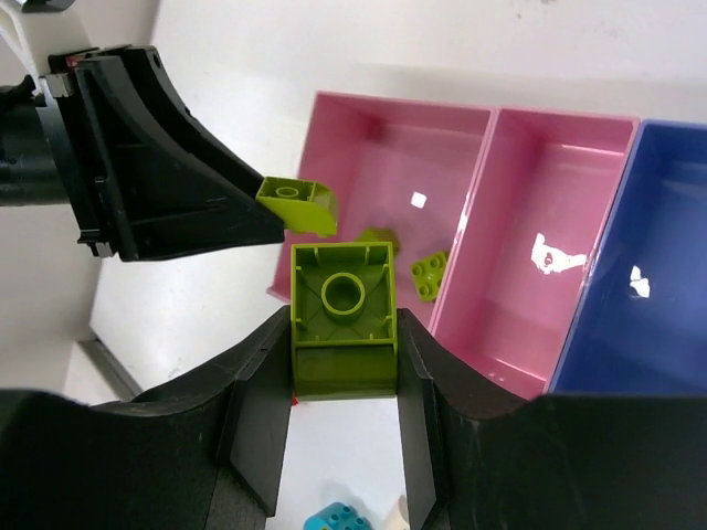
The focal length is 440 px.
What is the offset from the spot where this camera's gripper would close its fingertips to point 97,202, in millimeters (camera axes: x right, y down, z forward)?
(-127, -49, 66)

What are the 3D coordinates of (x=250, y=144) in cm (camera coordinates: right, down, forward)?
(-12.9, -13.5, 49.4)

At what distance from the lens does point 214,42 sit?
1.791 feet

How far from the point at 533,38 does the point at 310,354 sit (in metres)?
0.29

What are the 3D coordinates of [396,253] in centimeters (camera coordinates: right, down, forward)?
(2.8, -0.7, 36.7)

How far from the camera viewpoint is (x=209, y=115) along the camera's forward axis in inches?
21.43

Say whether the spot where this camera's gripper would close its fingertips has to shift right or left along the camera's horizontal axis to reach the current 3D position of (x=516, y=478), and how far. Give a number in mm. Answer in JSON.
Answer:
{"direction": "right", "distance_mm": 20}

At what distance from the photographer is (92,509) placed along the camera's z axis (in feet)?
0.14

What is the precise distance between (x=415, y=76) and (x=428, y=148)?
66 millimetres

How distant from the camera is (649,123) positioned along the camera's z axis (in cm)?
20.4

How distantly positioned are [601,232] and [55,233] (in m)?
0.74

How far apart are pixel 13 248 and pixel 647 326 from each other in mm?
779

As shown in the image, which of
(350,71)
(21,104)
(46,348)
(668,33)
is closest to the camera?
(21,104)

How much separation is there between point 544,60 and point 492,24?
54 millimetres

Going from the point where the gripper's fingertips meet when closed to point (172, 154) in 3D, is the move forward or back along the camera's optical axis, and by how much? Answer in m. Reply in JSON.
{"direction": "forward", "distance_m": 0.063}

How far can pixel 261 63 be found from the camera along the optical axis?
1.605ft

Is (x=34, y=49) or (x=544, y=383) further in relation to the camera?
(x=544, y=383)

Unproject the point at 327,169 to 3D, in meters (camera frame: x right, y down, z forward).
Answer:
(-0.030, -0.078, 0.364)

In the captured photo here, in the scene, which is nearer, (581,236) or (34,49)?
(34,49)

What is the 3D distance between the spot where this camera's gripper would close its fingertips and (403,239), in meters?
0.22

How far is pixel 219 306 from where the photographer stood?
1.697 ft

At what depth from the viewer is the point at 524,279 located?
305 mm

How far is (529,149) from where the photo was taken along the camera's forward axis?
11.48 inches

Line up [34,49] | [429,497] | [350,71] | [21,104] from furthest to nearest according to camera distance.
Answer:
1. [350,71]
2. [21,104]
3. [34,49]
4. [429,497]

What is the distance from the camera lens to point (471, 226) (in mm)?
265

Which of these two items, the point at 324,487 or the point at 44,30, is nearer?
the point at 44,30

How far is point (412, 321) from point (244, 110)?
44.9 cm
